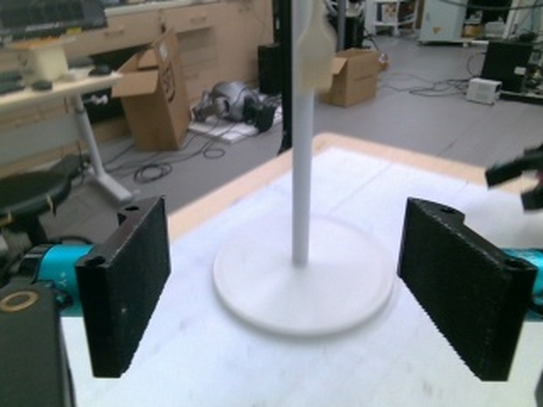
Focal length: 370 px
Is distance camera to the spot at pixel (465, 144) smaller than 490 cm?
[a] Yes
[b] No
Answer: [a] Yes
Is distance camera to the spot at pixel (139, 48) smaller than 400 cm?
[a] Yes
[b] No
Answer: [a] Yes
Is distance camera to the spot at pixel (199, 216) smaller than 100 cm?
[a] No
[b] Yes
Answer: [b] Yes
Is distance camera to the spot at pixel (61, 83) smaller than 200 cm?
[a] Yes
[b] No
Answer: [a] Yes
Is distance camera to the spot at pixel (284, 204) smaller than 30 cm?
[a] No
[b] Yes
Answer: [a] No
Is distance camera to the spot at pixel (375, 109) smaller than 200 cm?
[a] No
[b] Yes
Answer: [a] No
